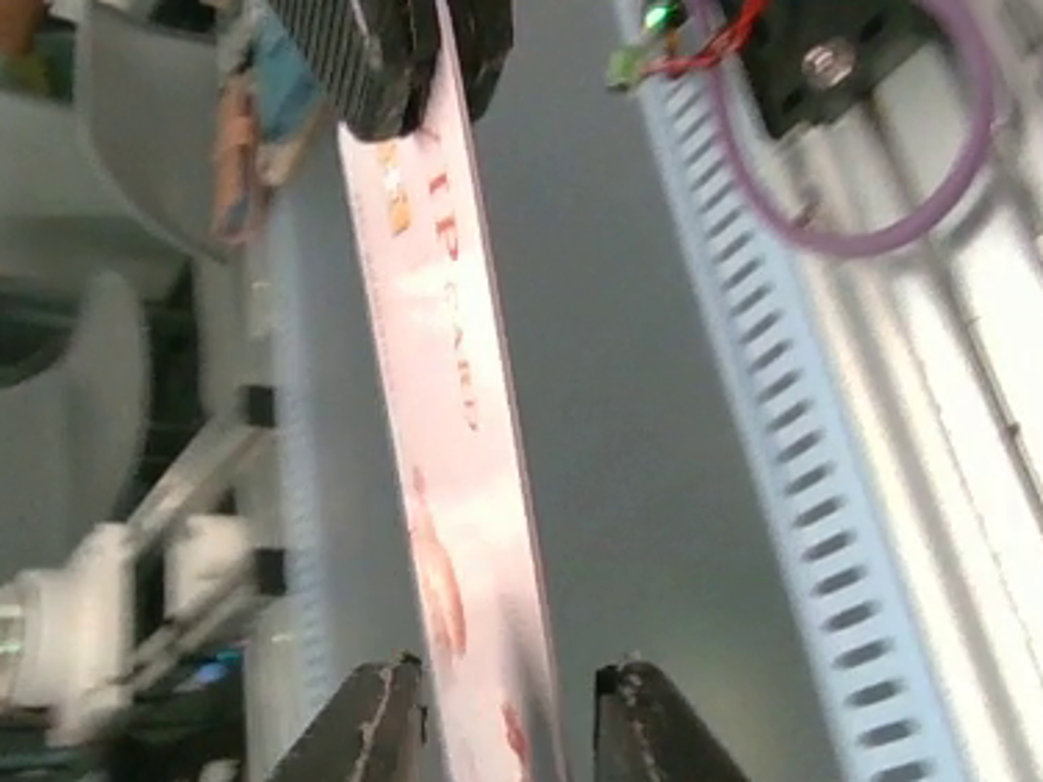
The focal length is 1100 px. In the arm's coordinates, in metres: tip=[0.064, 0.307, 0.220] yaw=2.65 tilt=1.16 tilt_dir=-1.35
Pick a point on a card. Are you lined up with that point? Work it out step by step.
Card: pixel (456, 425)
Going straight down, the gripper lands at: (513, 716)
Offset right in the picture ≈ -0.003 m
Offset up in the picture ≈ 0.026 m
Picture right, in the arm's axes = (cos(yaw), sin(yaw)) = (cos(2.65), sin(2.65)) = (-0.882, 0.472)
Picture up, in the arm's axes = (-sin(yaw), cos(yaw)) = (-0.472, -0.882)
Move = offset right · picture right + offset up · picture up = -0.003 · (-0.882, 0.472) + 0.026 · (-0.472, -0.882) = (-0.010, -0.024) m
New position = tip + move = (0.064, 0.307) + (-0.010, -0.024) = (0.054, 0.283) m
Distance to move = √((-0.010)² + (-0.024)²) = 0.026 m
Lined up (within 0.02 m)? 0.026 ≥ 0.02, so no
